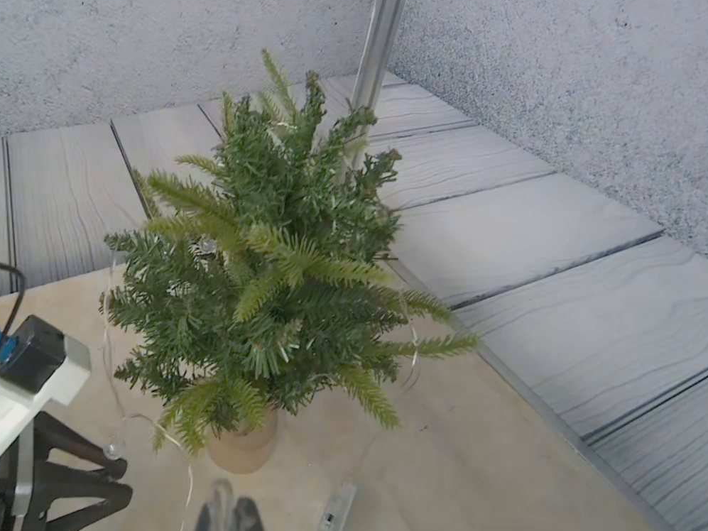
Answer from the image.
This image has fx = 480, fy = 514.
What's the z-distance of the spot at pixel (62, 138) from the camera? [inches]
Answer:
20.3 inches or so.
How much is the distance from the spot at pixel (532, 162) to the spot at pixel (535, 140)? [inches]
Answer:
Looks like 1.1 inches.
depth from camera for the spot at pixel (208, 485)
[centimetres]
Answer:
It's about 49.3 centimetres away.
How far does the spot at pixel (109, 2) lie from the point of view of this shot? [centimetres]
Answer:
46.7 centimetres, roughly.
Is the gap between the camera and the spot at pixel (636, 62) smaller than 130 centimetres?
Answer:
Yes.
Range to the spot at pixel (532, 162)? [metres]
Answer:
Close to 0.693 metres.
